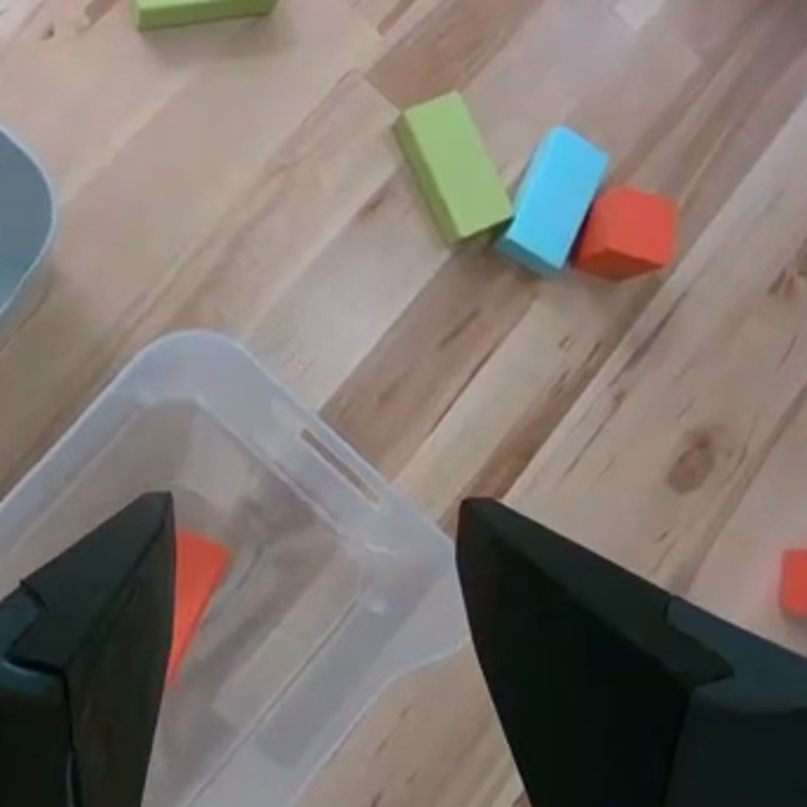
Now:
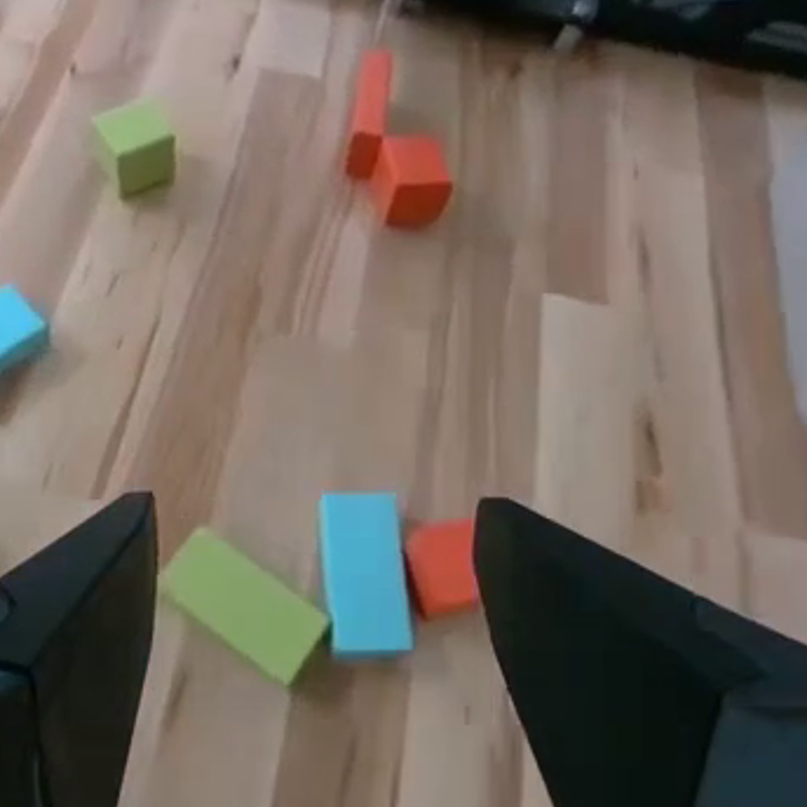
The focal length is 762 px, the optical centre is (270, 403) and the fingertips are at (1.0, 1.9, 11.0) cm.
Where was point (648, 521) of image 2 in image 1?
[771, 303]
